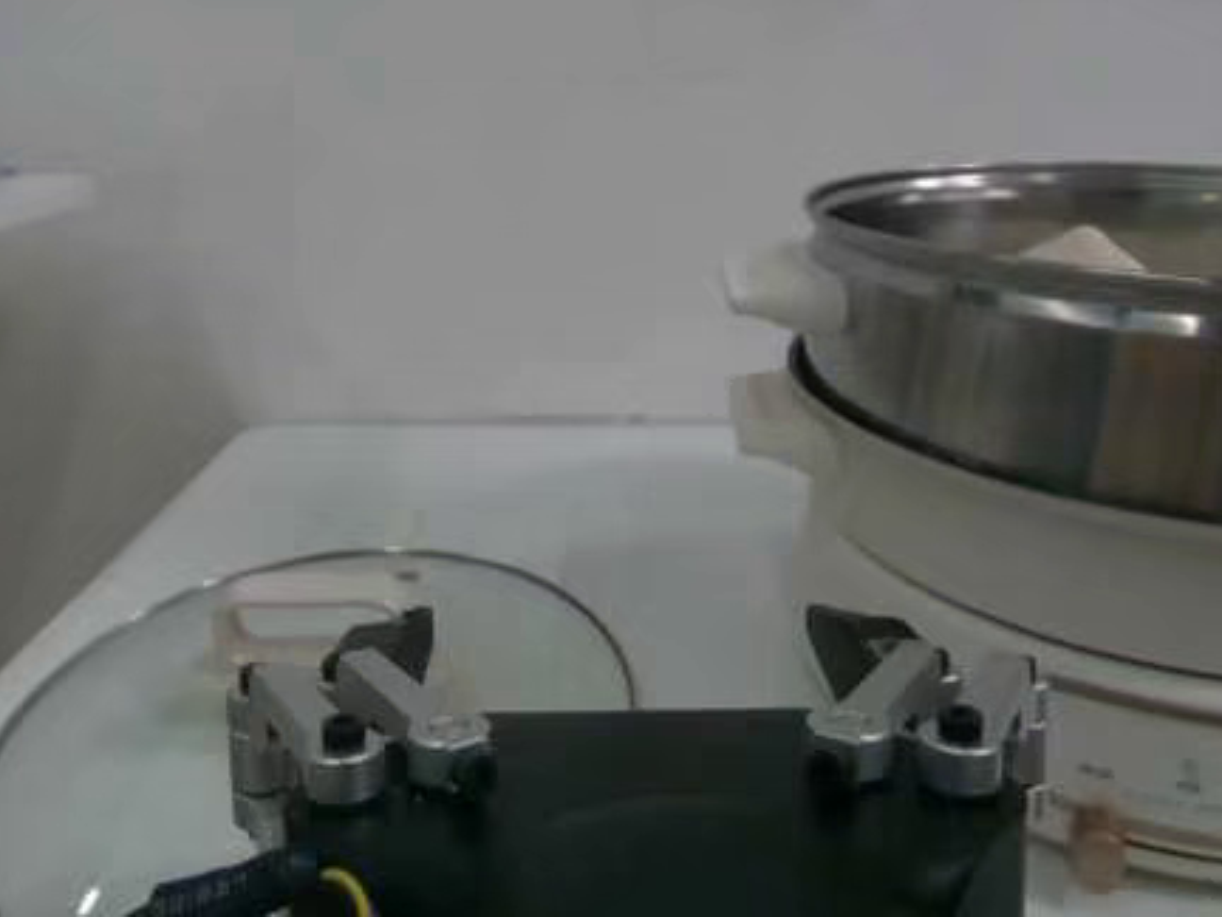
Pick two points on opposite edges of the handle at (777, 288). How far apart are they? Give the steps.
True size ≈ 4.6 cm
Endpoints: (725, 288), (844, 288)
Apparent size = 844 - 725 = 119 px
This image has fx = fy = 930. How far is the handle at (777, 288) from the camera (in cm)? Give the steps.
Depth = focal length · true size / apparent size = 930 · 4.6 / 119 = 35.9 cm
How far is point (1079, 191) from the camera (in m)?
0.486
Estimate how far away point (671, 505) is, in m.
0.621
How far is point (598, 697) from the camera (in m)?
0.433
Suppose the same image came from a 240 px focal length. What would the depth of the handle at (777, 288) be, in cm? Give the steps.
Depth = focal length · true size / apparent size = 240 · 4.6 / 119 = 9.3 cm
